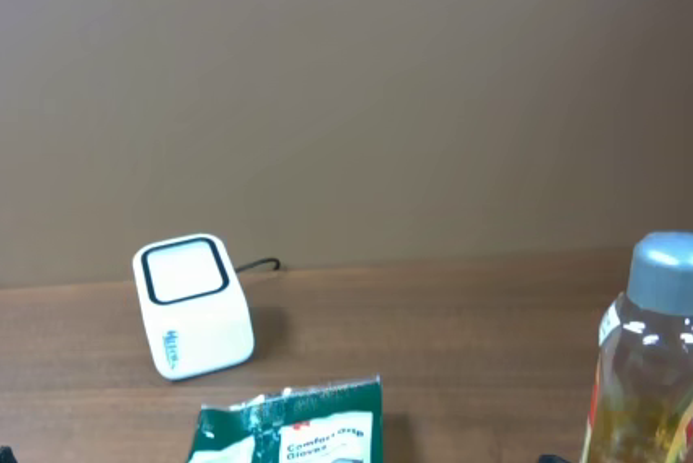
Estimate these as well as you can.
In this image, is the white scanner narrower than 2 in? Reply YES or NO.
NO
Along the viewing direction, how far away is the white scanner (inches)?
18.7
